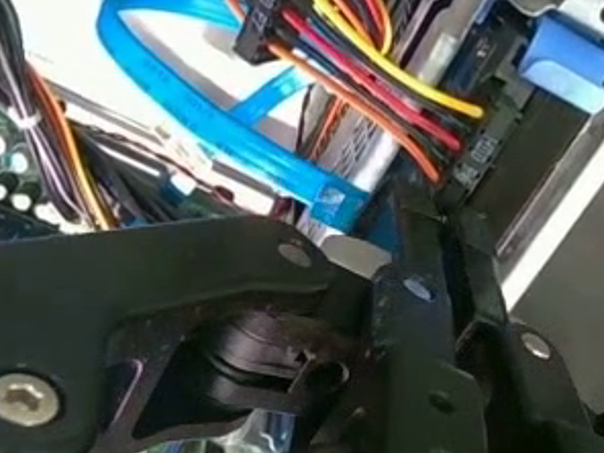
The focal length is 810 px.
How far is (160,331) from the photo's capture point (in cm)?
9.2

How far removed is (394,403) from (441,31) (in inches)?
3.87

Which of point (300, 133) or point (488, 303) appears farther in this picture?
point (300, 133)

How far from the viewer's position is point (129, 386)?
9.5 cm

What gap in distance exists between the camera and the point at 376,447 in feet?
0.260

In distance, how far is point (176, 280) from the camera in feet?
0.311

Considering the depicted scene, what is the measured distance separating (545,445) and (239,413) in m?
0.040

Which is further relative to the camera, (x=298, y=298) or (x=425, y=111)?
(x=425, y=111)

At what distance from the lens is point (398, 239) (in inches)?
5.16

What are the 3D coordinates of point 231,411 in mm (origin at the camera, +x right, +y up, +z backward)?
(-9, -25, -108)

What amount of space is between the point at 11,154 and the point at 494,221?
0.206m

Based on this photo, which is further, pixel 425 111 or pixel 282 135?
pixel 282 135

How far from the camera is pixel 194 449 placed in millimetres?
340

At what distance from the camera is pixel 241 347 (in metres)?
0.108

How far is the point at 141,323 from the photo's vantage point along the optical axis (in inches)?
3.48

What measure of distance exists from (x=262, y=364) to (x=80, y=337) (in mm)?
34

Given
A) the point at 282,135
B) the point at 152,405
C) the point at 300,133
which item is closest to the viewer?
the point at 152,405

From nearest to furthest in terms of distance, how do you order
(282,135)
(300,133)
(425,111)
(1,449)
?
(1,449) < (425,111) < (300,133) < (282,135)

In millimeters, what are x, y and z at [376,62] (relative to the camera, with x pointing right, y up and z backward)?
(14, 30, -152)

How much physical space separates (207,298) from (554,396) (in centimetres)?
5.0

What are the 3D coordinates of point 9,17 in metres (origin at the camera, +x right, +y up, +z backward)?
(-0.082, 0.058, -0.239)

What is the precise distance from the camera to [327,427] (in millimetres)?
97
